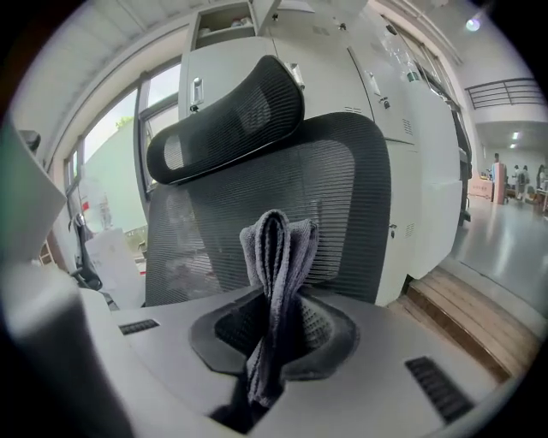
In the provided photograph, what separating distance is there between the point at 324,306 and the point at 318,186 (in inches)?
5.31

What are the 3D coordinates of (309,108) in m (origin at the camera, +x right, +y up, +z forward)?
(0.091, 0.321, 0.294)

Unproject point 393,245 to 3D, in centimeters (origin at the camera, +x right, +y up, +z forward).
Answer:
(47.2, -9.7, 42.2)

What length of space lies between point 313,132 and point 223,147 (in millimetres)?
142

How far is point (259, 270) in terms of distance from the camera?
0.307ft

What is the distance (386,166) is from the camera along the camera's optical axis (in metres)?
0.119

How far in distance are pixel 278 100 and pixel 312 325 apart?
0.227 metres

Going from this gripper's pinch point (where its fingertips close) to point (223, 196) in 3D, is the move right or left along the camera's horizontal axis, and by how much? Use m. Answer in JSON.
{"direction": "left", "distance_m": 0.088}

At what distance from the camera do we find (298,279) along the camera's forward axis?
0.091 m

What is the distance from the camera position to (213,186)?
0.223m

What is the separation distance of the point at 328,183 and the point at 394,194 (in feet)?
1.412

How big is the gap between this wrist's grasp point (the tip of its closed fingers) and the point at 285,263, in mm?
33

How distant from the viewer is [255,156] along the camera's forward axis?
0.190 meters

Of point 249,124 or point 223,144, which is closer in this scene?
point 249,124

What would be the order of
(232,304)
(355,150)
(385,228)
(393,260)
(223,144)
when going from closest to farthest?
(232,304) < (385,228) < (355,150) < (223,144) < (393,260)

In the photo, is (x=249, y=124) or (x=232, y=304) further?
(x=249, y=124)

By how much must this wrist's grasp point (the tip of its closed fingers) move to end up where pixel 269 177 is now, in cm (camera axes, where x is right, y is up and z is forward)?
(-0.5, 11.9, 8.2)

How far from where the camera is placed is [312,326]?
0.071 metres

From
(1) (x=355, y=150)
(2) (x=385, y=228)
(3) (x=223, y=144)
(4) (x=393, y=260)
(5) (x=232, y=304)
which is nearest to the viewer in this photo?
(5) (x=232, y=304)

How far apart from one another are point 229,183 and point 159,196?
24.6cm

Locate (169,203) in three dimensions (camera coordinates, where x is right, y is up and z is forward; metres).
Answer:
(-0.261, 0.044, 0.259)

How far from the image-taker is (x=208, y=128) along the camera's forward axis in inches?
7.19

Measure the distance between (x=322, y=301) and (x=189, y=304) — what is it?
8.2 centimetres

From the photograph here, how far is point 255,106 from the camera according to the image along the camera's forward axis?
142 millimetres

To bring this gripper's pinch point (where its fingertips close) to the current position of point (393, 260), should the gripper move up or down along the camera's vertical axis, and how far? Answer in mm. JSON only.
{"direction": "down", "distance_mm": 108}

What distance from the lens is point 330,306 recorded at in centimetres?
6.6
